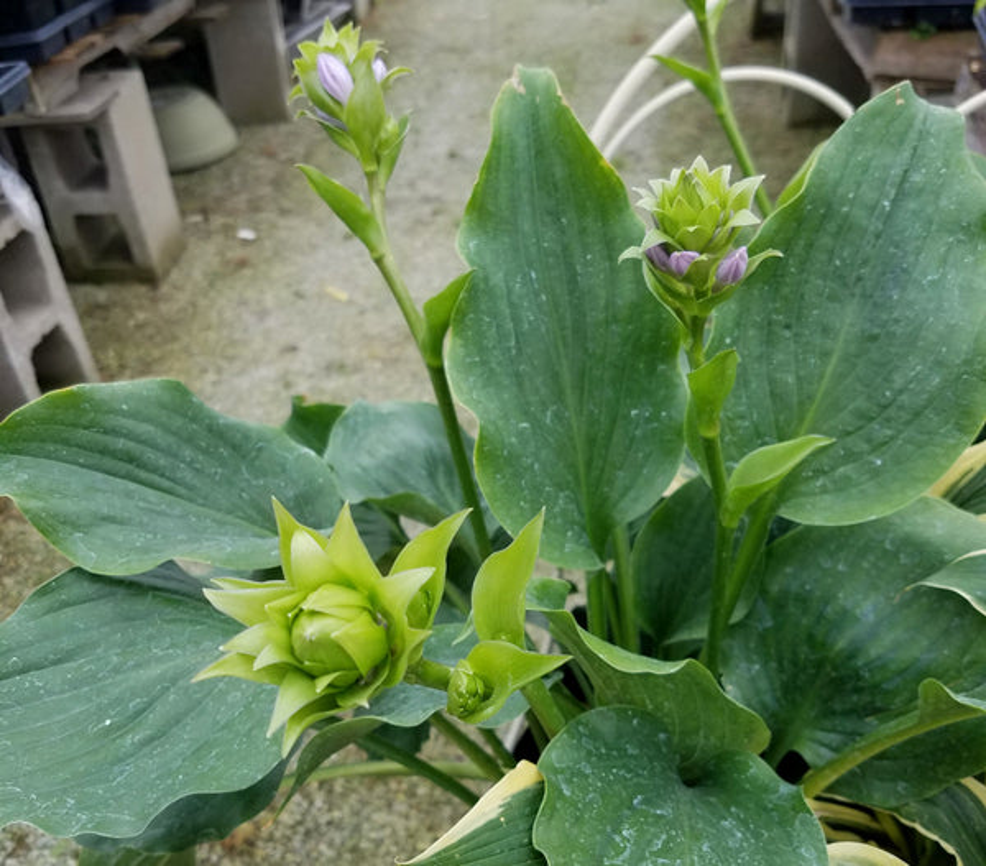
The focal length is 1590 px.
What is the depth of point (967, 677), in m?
0.706
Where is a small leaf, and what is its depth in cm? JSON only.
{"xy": [506, 587], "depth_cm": 59.8}
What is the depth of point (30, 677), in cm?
70.9
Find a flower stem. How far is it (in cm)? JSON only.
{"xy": [433, 370], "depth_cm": 73.7}
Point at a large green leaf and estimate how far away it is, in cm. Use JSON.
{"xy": [562, 337], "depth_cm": 74.5}
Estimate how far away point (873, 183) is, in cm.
71.1
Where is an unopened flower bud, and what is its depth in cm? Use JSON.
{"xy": [331, 620], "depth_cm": 55.9}
